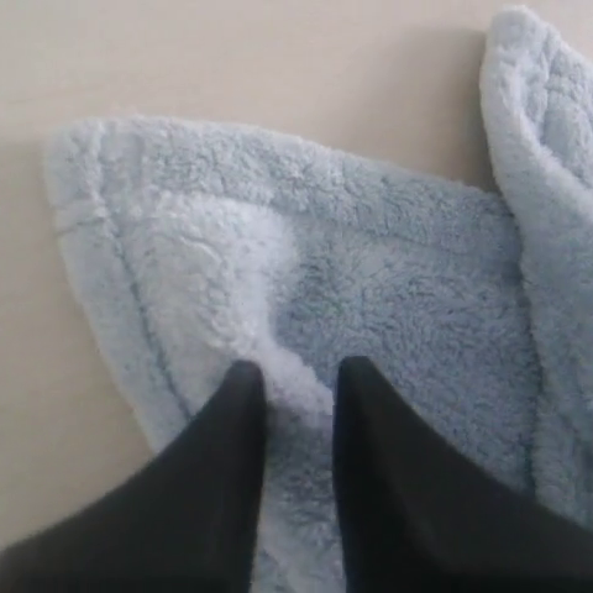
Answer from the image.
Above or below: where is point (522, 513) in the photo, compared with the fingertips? Point (522, 513) appears below the fingertips in the photo.
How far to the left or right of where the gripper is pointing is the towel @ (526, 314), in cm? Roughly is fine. For the towel @ (526, 314): 6 centimeters to the right.
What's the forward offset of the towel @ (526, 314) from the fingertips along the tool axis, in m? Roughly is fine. 0.05 meters along the approach axis.
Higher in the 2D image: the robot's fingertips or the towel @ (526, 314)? In the 2D image, the towel @ (526, 314) appears higher than the robot's fingertips.
